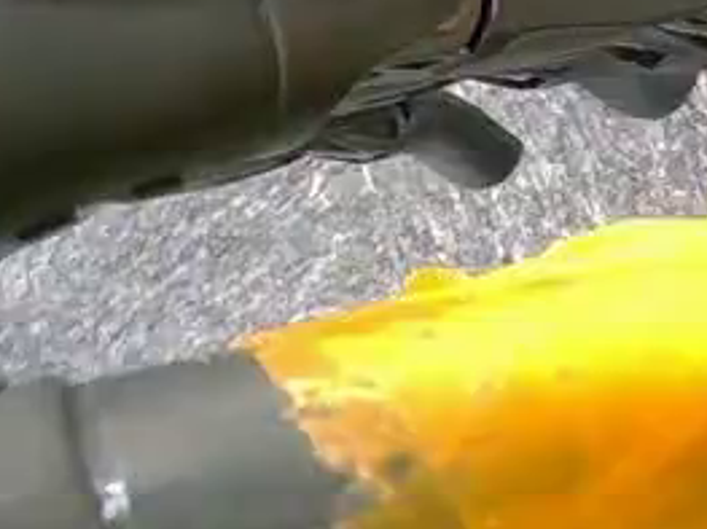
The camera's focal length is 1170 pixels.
1. how far away is the spot at (651, 140) from the camera in this shot
(Unit: millimetres)
682
2. How much distance separates the camera from the spot at (181, 259) in millimetres?
983
3. Is the gap between the camera and the spot at (103, 307) smaller than 700 mm? Reply YES or NO.
NO.
4. Identify whichever of the spot at (310, 197) and the spot at (133, 259) lies farther from the camera.
spot at (133, 259)
5. Based on this photo, what's the distance between the spot at (310, 197) and the spot at (651, 140) in millimetres?
289
6. The spot at (63, 269) is how far from the camera in millimetres?
1091
